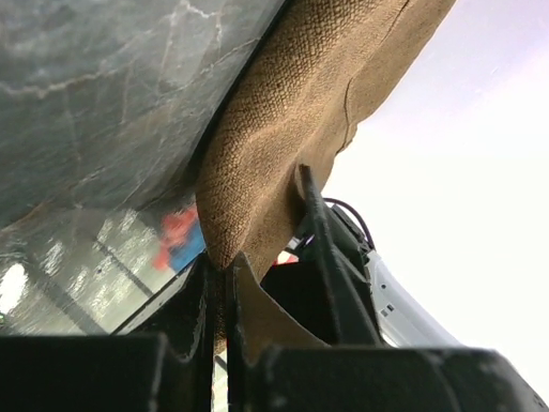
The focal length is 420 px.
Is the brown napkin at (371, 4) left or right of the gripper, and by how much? 35 mm to the right
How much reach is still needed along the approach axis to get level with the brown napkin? 14 mm
